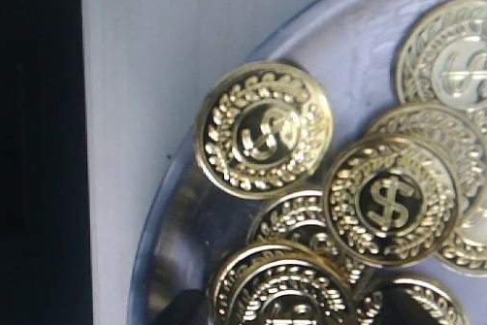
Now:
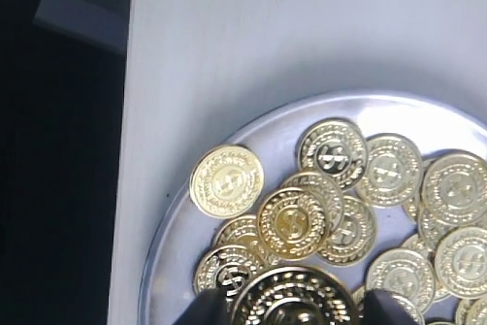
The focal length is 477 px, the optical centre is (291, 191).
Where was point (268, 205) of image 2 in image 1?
[342, 171]
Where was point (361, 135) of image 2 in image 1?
out of view
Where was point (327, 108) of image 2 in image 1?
out of view
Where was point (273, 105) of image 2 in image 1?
out of view
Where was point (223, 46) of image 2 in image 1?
out of view
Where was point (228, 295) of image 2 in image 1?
out of view
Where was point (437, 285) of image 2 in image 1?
out of view
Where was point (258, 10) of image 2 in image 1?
out of view
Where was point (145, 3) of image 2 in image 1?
out of view
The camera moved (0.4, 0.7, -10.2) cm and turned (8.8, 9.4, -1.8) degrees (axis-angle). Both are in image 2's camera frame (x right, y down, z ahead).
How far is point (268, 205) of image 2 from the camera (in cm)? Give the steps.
Match in image 1: (342, 171)
Lens distortion: small
Corrected for the turn = (342, 171) rotated by (-8.8, -9.4, 1.8) degrees = (263, 245)
Disparity in y = 245 - 205 = 40 px
Pixels from centre = 245 - 191 = 54 px
Depth = (focal length * move down - pixels from centre * move ahead) / disparity = (477 * 0.7 - 54 * (-10.2)) / 40 = (333.9 - (-550.8)) / 40 = 884.7 / 40 = 22.1 cm
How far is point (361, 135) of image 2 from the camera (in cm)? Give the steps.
Match in image 1: out of view, so can't triangulate
Depth by eye ≈ 22.6 cm
